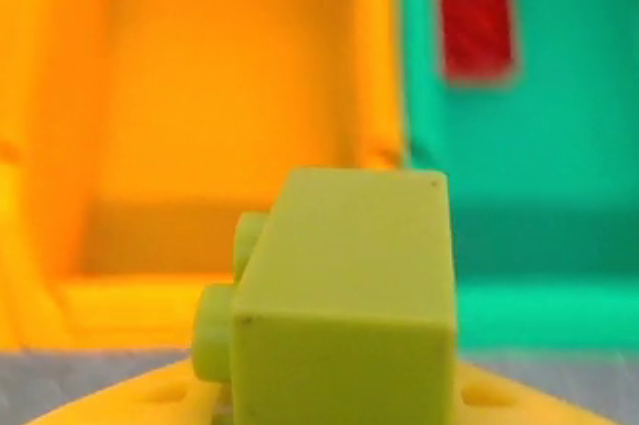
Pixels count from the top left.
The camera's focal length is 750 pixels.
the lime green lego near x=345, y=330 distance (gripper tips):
3.8 centimeters
